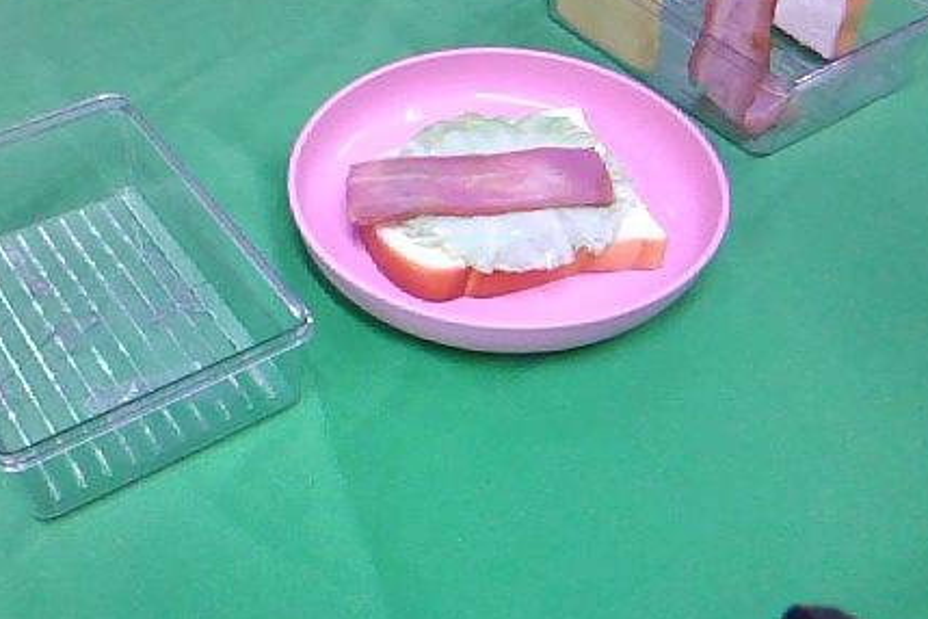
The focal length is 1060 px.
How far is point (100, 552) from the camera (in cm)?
41.6
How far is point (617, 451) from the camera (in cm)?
44.9
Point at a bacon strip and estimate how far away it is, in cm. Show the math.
Pixel: (394, 189)
Edge pixels: (349, 193), (606, 172)
Size in pixels = √((606 - 349)² + (193 - 172)²) = 258 px
True size ≈ 12.4 cm
Distance from the camera = focal length × true size / size in pixels = 1060 × 12.4 / 258 = 50.9 cm
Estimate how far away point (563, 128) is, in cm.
54.7
